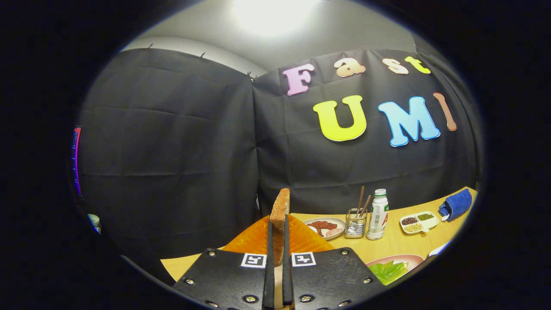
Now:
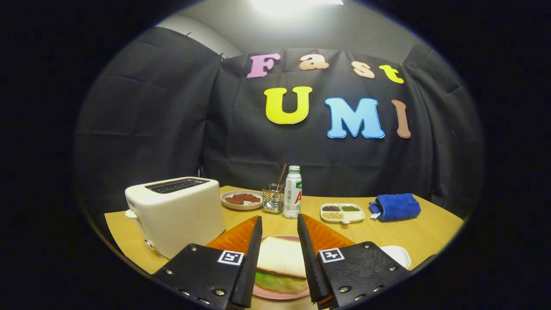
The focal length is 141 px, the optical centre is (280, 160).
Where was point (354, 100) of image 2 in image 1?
[404, 101]
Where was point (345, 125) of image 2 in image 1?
[405, 131]
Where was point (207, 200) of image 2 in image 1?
hidden
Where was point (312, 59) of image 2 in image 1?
[346, 64]
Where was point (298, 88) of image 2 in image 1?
[348, 99]
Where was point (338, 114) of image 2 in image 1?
[396, 120]
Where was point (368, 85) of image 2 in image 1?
[408, 82]
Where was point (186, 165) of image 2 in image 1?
[245, 198]
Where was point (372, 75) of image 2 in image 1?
[405, 70]
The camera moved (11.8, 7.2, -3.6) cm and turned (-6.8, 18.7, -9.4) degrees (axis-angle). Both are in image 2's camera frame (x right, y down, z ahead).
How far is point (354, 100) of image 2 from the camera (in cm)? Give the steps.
Match in image 1: (404, 101)
Lens distortion: too large to triangulate
Estimated depth ~ 69.1 cm
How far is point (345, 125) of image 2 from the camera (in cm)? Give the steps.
Match in image 1: (405, 131)
Lens distortion: too large to triangulate
Estimated depth ~ 70.9 cm
